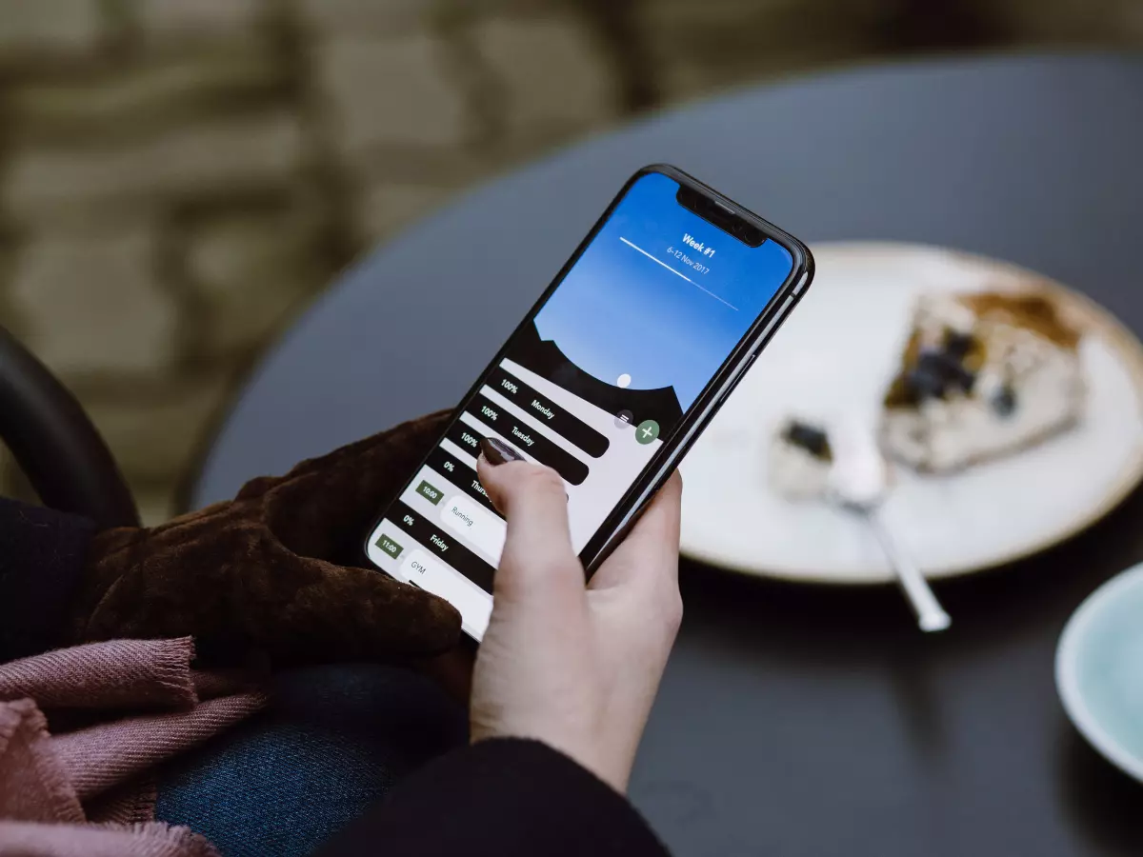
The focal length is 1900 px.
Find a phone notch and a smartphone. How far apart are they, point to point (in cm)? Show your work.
Phone notch: pixel (720, 215), depth ≈ 56.6 cm
Smartphone: pixel (601, 381), depth ≈ 56.3 cm
Offset across the image ≈ 6.1 cm
Depth offset = 56.6 - 56.3 = 0.3 cm
Straight-line distance = √(offset across the image² + depth offset²) = √(6.1² + 0.3²) = 6.1 cm
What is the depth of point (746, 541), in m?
0.626
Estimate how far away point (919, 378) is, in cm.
66.1
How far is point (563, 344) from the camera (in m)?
0.573
